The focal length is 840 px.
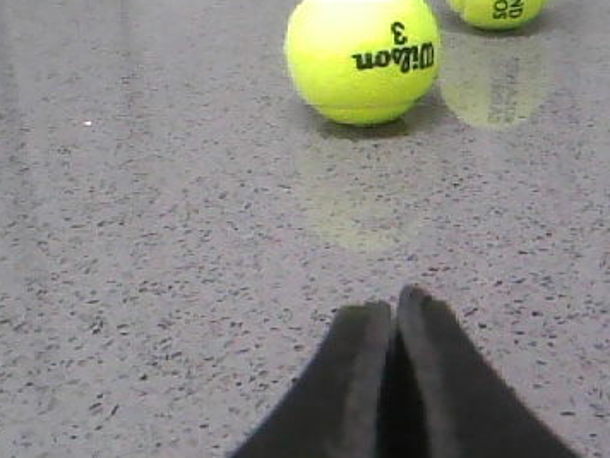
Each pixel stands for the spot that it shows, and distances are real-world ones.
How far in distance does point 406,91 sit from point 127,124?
5.19 inches

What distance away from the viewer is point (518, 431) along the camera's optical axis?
8.2cm

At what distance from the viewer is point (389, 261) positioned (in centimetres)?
27.8

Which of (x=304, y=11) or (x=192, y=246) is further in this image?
(x=304, y=11)

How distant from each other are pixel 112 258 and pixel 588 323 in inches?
6.18

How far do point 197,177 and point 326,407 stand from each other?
26.0cm

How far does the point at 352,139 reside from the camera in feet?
1.194

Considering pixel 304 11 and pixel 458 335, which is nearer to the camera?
pixel 458 335

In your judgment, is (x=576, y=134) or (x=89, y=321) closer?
(x=89, y=321)

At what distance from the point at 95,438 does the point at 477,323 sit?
10.7 centimetres

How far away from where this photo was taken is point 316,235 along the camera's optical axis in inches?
11.65

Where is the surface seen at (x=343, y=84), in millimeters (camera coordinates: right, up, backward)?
(16, 59, -344)

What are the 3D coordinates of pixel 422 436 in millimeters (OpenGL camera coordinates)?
(12, -21, -88)

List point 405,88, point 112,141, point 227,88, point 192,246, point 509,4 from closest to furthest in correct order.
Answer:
point 192,246 < point 405,88 < point 112,141 < point 227,88 < point 509,4

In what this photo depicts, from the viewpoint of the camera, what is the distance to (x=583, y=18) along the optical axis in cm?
50.6

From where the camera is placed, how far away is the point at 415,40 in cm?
34.3

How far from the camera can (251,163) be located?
350 mm

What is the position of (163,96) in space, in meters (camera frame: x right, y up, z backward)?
(-0.070, 0.066, -0.423)

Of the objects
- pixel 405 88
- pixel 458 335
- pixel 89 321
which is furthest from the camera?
pixel 405 88

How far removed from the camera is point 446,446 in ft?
0.265

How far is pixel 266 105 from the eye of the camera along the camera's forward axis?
40.6cm

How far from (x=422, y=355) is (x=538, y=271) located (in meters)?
0.176

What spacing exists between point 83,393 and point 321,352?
0.481ft
